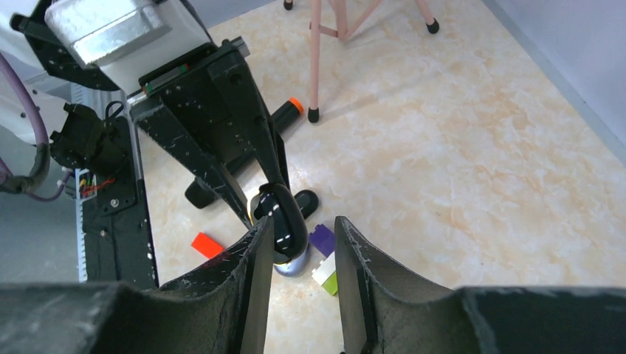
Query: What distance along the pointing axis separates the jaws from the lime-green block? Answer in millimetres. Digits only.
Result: 86
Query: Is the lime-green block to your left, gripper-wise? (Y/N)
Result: N
